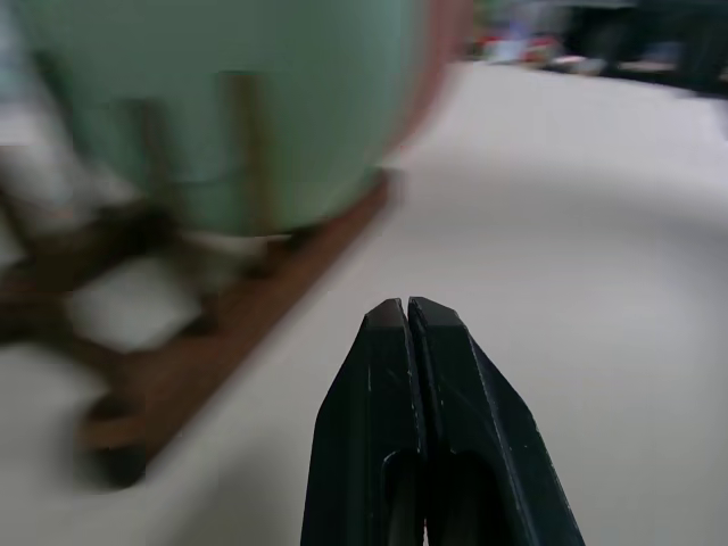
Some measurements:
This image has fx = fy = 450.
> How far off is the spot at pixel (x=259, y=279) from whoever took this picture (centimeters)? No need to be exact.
The spot at pixel (x=259, y=279) sits about 19 cm away.
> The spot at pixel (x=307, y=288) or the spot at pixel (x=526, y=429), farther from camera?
The spot at pixel (x=307, y=288) is the farther one.
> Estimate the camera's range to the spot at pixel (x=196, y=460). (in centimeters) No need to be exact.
It's 14 cm away.
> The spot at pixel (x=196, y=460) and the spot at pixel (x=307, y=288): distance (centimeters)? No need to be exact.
I get 9 cm.
